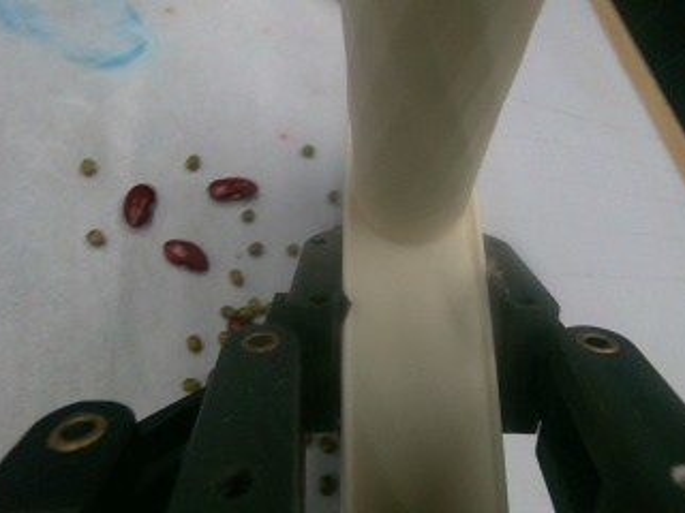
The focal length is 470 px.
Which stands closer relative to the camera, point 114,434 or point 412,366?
point 114,434

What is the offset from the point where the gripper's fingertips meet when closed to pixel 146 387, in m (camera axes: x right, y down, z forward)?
(-0.069, 0.030, 0.020)

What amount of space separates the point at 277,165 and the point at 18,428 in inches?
4.57

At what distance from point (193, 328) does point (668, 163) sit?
36.2 cm

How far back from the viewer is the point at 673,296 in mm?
261

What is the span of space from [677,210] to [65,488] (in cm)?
37.3

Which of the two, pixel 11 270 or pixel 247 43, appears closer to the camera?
pixel 11 270

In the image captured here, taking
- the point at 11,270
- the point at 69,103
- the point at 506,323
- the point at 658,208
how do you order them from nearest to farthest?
the point at 506,323 → the point at 11,270 → the point at 69,103 → the point at 658,208

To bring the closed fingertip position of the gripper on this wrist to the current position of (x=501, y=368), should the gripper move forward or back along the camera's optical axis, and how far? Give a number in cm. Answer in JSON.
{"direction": "back", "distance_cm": 3.2}

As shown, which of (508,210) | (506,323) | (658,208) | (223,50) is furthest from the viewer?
(658,208)

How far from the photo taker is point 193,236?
0.515ft

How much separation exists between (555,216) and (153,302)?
0.205 meters

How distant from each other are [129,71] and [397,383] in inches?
6.30

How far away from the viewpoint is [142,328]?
0.138 m

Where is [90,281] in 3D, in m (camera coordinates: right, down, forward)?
(-0.073, 0.007, 0.138)

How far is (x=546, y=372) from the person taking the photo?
7.4cm

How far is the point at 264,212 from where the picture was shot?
0.565 feet

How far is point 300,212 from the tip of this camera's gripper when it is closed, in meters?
0.077

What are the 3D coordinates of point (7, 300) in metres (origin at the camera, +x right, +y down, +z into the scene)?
(-0.089, 0.012, 0.128)

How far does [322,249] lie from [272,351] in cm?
3.6

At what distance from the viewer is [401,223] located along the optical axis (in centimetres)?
9.2

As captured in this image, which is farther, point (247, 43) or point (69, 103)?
point (247, 43)

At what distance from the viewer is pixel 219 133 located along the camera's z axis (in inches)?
7.09

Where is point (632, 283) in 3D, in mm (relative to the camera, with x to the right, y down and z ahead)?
(161, 15, 249)

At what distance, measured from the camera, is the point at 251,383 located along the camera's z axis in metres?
0.064

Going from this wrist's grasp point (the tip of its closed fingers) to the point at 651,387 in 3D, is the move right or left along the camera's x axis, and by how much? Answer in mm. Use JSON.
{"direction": "right", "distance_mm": 27}

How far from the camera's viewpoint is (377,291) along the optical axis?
88 millimetres
